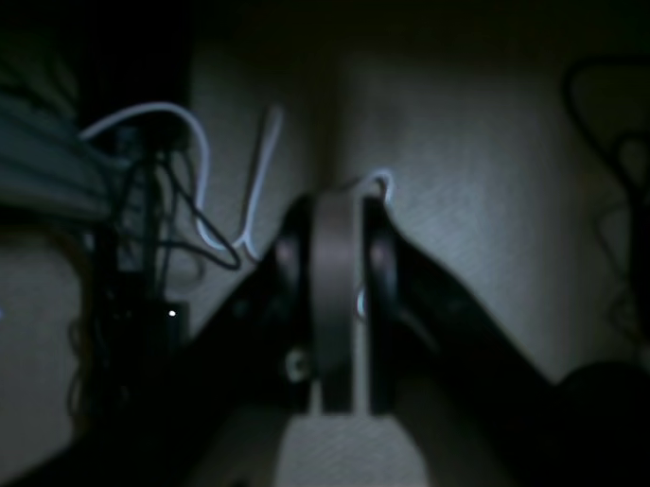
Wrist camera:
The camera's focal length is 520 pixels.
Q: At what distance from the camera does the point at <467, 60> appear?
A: It's 0.549 m away.
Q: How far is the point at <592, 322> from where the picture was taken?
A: It's 0.559 m away.
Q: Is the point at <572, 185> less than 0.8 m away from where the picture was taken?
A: yes
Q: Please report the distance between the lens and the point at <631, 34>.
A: Somewhere near 0.568 m.
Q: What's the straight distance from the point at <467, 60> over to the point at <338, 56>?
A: About 0.137 m, straight-line.
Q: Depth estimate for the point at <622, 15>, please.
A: About 0.567 m from the camera.
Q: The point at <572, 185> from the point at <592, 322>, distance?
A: Looks like 0.154 m.
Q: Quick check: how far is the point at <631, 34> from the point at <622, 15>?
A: Somewhere around 0.023 m.
